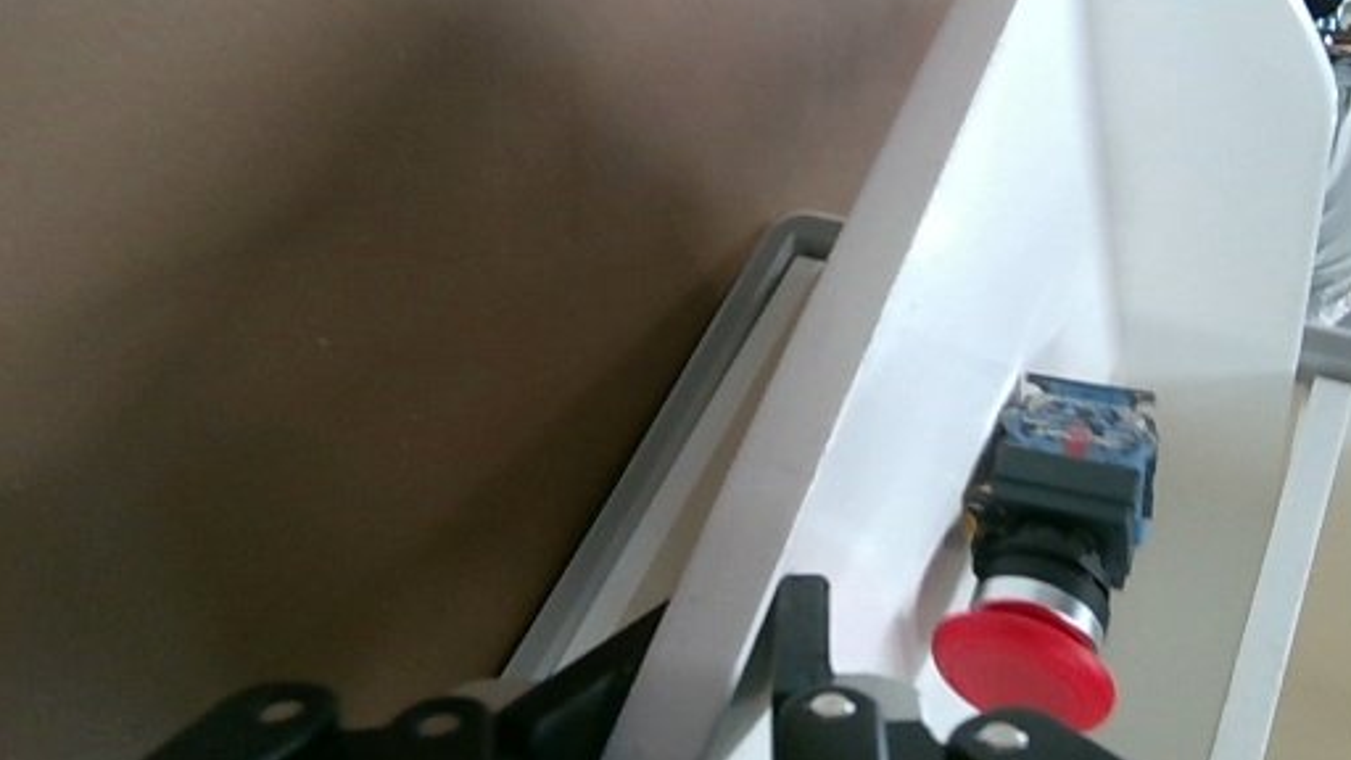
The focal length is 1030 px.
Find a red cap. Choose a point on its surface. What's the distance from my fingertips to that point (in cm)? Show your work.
Where the fingertips would meet: pixel (740, 630), depth ≈ 16.4 cm
Red cap: pixel (1004, 653), depth ≈ 19.4 cm
Forward = object depth - fingertip depth = 19.4 - 16.4 = 3.0 cm
Right of the fingertips ≈ 4.8 cm
Down from the fingertips ≈ 1.6 cm
Straight-line distance = √(forward² + right² + down²) = √(3.0² + 4.8² + 1.6²) = 5.9 cm
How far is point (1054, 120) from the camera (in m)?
0.258
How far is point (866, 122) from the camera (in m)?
0.474
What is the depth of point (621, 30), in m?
0.317
